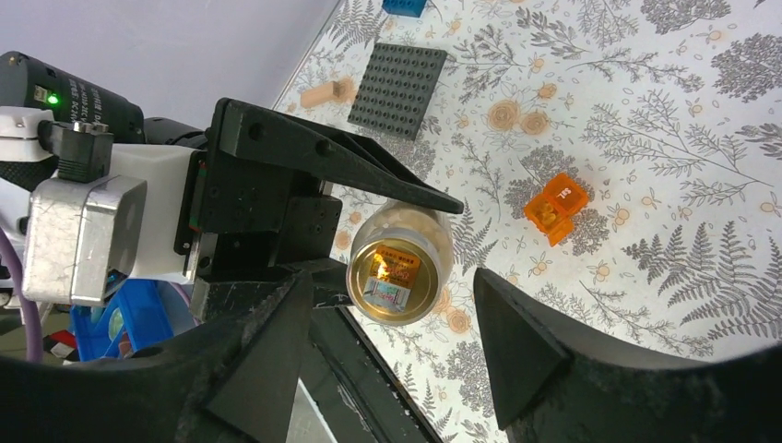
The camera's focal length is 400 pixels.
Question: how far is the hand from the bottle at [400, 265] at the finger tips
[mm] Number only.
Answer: 15

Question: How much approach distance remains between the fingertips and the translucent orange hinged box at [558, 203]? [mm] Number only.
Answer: 200

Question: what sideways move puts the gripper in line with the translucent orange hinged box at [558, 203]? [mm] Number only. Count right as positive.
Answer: 169

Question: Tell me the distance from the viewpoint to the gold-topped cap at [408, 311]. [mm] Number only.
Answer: 167

